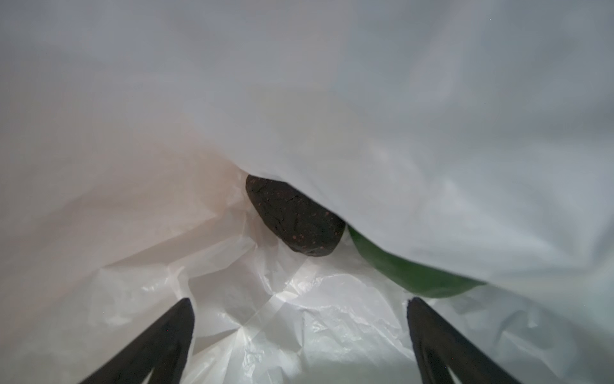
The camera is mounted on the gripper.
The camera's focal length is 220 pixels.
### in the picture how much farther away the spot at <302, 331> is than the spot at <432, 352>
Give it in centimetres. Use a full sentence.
The front-to-back separation from the spot at <432, 352> back to the spot at <302, 331> is 10.5 centimetres.

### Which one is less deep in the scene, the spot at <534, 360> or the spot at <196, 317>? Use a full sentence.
Of the spot at <196, 317> and the spot at <534, 360>, the one nearer the lens is the spot at <534, 360>.

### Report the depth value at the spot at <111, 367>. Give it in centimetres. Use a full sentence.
The distance from the camera to the spot at <111, 367> is 6.1 centimetres.

